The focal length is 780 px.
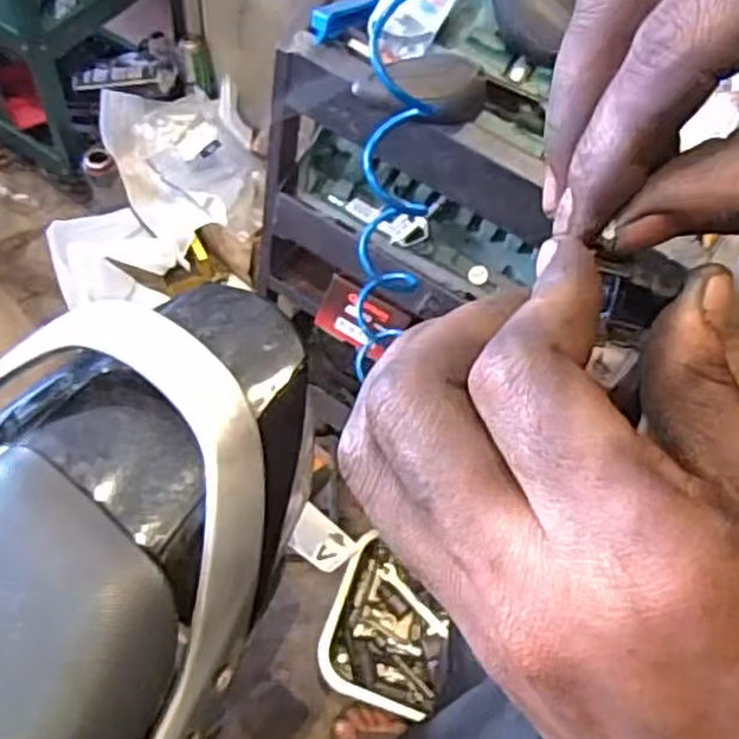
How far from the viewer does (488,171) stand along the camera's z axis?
0.793m

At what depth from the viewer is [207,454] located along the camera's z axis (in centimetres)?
46.0

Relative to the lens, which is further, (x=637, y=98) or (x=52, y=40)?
(x=52, y=40)

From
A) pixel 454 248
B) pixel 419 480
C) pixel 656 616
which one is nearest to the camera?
pixel 656 616

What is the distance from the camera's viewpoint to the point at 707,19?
13.7 cm

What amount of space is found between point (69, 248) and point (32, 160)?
414 mm

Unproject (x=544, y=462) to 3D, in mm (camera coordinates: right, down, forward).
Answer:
(29, 15, 130)

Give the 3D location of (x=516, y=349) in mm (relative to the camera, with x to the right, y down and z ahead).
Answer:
(26, -3, 138)

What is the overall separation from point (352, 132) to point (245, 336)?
0.417 meters

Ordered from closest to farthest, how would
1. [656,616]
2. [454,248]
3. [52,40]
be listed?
[656,616], [454,248], [52,40]

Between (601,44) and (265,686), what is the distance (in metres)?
1.204

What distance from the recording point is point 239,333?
21.15 inches

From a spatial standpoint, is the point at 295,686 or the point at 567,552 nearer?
the point at 567,552

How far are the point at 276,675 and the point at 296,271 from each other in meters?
0.626

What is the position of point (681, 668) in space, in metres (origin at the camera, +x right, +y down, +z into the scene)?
(0.046, 0.044, 0.118)

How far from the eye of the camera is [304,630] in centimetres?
125.6

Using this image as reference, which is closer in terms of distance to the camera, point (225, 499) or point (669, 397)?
point (669, 397)

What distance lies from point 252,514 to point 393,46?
541 millimetres

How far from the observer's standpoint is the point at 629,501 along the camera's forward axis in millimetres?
122

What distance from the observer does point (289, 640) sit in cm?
124.6

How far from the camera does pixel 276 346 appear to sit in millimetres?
535

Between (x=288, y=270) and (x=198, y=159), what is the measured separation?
1.617ft

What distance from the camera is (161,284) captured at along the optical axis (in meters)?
1.532
